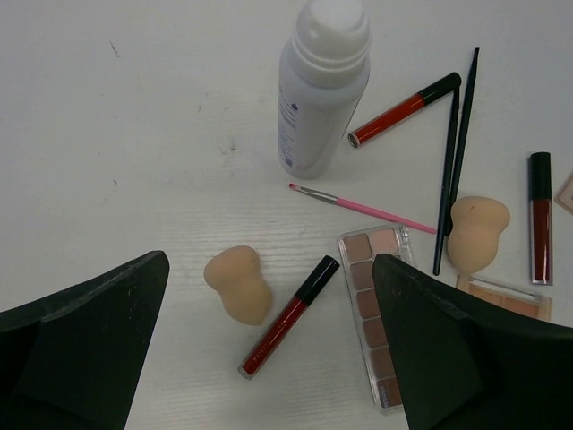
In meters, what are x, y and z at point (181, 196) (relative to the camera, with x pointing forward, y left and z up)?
(0.272, 0.079, 0.018)

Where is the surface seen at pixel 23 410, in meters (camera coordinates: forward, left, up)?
(0.071, 0.053, -0.039)

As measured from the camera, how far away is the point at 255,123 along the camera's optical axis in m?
0.283

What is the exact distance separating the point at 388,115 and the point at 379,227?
90mm

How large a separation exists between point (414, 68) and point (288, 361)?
0.842 ft

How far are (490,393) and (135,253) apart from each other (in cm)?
24.9

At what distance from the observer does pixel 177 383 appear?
0.248 meters

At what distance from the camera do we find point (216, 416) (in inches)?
9.63

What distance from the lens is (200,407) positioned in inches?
9.67

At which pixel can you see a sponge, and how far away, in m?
[237,285], 0.232 m

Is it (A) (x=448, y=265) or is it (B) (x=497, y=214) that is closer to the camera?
(B) (x=497, y=214)

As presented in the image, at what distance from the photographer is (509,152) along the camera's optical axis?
281 mm

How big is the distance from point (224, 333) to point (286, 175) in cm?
12.8

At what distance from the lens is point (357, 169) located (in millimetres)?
277

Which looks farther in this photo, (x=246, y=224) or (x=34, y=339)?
(x=246, y=224)

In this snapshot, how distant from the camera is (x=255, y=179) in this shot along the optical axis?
0.275 metres

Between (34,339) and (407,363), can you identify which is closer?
(34,339)

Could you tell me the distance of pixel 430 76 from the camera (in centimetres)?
29.2
